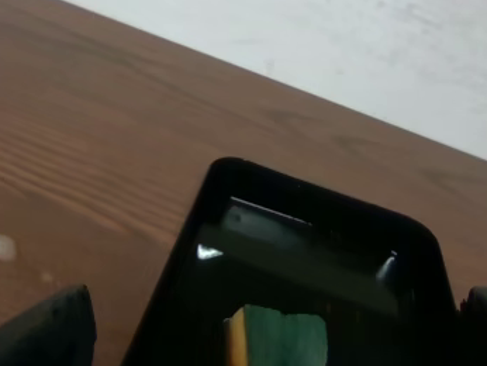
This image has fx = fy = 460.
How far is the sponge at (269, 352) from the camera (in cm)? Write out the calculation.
Physical span ≈ 5.6 cm
Endpoints: (225, 352), (327, 352)
Span in pixels = 327 - 225 = 102 px
Distance = focal length × physical span / span in pixels = 460 × 5.6 / 102 = 25.3 cm
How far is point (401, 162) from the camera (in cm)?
53.0
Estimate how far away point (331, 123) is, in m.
0.55
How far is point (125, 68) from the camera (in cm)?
50.2
